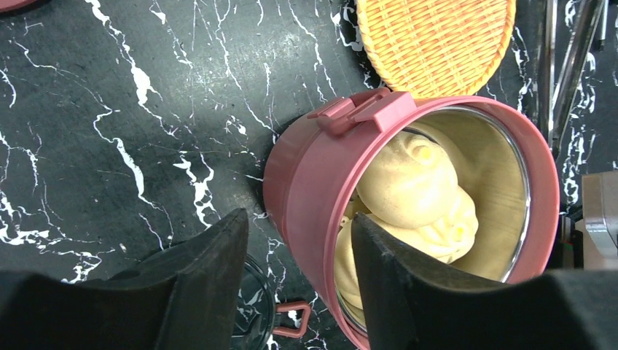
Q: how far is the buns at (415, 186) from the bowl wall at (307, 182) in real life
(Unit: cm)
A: 5.5 cm
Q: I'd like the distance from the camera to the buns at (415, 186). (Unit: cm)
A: 15.9 cm
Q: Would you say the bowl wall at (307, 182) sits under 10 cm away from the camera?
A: No
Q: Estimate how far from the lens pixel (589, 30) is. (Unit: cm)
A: 36.5 cm
